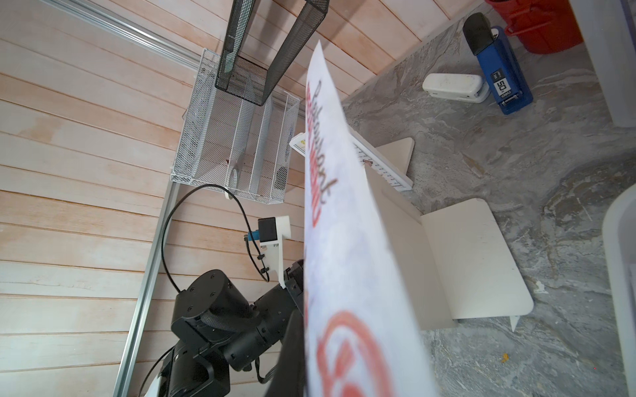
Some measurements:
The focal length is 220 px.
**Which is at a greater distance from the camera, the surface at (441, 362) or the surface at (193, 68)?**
the surface at (193, 68)

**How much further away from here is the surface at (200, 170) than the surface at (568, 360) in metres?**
0.375 meters

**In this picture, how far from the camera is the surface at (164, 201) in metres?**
0.614 meters

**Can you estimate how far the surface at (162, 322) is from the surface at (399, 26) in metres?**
0.919 meters

